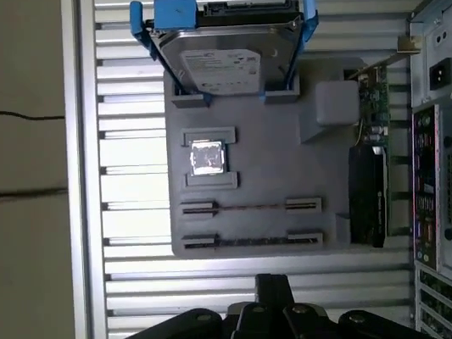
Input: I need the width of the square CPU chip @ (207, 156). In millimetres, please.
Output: about 36 millimetres
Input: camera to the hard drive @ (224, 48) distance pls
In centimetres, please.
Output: about 23.6 centimetres
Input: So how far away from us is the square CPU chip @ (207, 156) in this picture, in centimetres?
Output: about 34.8 centimetres
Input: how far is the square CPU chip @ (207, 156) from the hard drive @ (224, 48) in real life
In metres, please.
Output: about 0.133 metres
